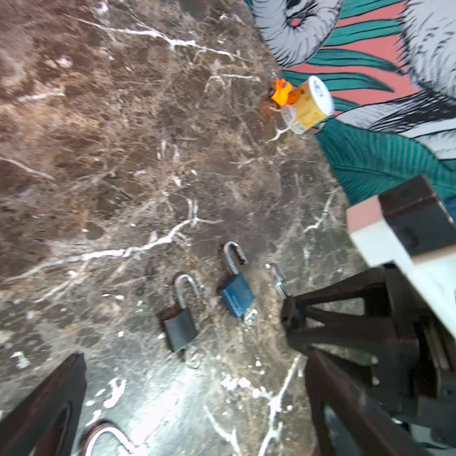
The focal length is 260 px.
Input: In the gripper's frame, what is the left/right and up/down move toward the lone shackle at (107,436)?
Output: 6.4 centimeters left, 14.2 centimeters down.
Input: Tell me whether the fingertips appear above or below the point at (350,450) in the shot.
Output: Above.
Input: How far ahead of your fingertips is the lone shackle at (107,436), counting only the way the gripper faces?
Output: 4.7 centimeters.
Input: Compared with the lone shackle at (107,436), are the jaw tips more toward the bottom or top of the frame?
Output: Top.
